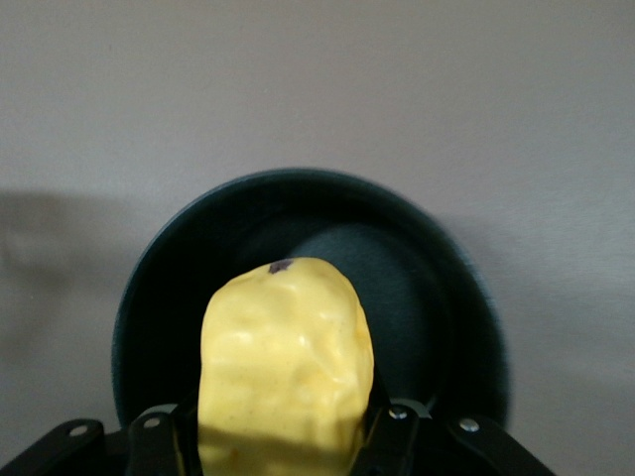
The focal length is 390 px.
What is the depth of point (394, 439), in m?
0.10
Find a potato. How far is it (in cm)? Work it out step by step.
Position in the image: (285, 362)
Edges: (201, 366), (373, 366)
Apparent size = 373 - 201 = 172 px
Real size ~ 5.4 cm
Distance = focal length * real size / apparent size = 390 * 5.4 / 172 = 12.2 cm
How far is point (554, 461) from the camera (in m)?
0.21
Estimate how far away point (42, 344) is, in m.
0.28
